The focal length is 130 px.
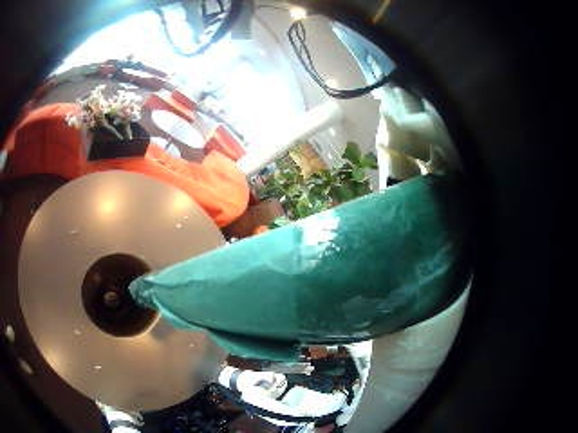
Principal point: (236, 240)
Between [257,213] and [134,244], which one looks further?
[257,213]

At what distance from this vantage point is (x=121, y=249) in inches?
13.75

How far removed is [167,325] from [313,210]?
122.8 cm

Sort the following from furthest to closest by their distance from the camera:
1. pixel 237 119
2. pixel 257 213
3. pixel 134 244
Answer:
pixel 237 119
pixel 257 213
pixel 134 244

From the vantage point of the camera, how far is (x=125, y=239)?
1.215ft

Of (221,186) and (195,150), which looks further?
(195,150)

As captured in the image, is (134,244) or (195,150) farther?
(195,150)

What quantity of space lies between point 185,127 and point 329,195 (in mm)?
2399

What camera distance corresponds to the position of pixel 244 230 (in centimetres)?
254.0

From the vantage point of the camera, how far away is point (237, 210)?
184.4 centimetres

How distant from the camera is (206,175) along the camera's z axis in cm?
160.1

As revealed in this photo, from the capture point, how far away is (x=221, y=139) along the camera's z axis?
2704 millimetres

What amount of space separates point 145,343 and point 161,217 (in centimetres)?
46.0

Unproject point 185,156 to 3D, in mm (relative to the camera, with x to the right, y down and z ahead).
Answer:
(-911, -1562, 2155)

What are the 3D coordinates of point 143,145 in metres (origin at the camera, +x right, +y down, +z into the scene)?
(-0.551, -0.580, 0.607)

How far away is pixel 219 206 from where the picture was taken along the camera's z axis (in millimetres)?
1107

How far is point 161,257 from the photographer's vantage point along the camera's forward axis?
17.72 inches

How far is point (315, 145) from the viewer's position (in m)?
4.276

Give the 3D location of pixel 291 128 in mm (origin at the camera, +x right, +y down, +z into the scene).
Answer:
(1248, -2447, 2272)

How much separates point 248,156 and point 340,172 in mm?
2338

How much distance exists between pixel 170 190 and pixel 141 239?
0.304 m

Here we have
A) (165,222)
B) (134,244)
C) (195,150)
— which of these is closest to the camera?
(134,244)

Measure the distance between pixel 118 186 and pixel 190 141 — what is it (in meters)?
1.633
